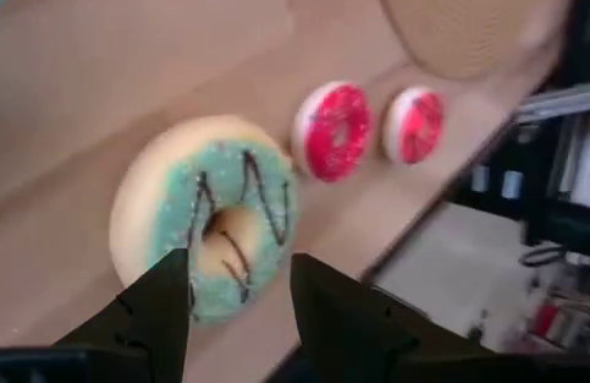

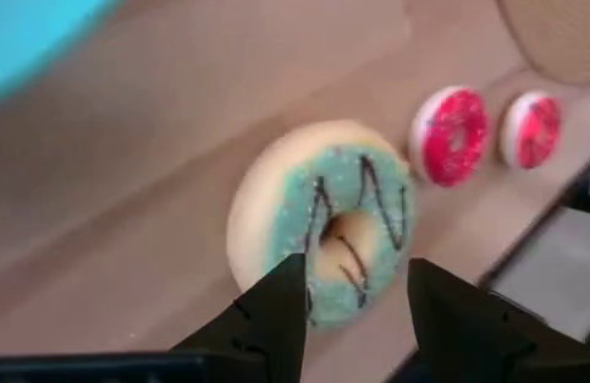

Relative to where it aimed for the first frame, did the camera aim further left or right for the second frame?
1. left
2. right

1. left

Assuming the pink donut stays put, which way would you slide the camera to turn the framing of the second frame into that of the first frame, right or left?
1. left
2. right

2. right

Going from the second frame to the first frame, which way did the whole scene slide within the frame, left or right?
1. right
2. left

2. left

